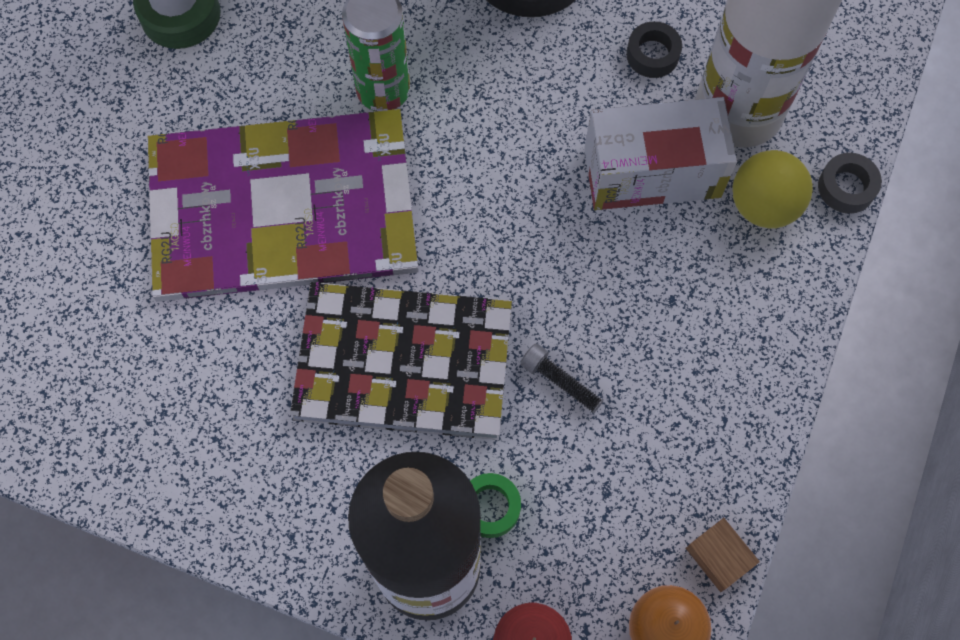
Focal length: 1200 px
distance the bottle at x=418, y=533 and the book at x=279, y=205
Measure in centimeters. Answer in a sentence.
Answer: It's about 46.2 centimetres.
distance pixel x=436, y=447 and pixel x=595, y=196
Measure in centimeters. Answer in a sentence.
Answer: It's about 27.4 centimetres.
distance pixel x=811, y=499 and pixel x=378, y=411
Measure in centimeters. Answer in a sentence.
Answer: It's about 87.7 centimetres.
distance pixel x=850, y=265 and pixel x=130, y=457
Measure in centimeters. Answer in a sentence.
Answer: It's about 67.2 centimetres.
